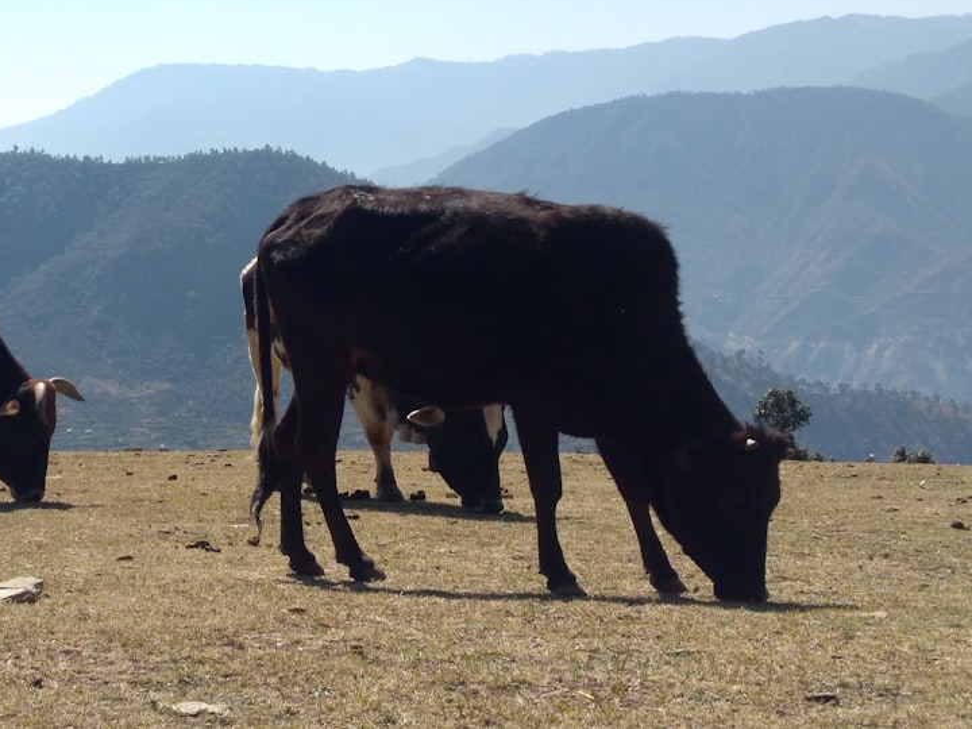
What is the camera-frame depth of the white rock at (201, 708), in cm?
757.0
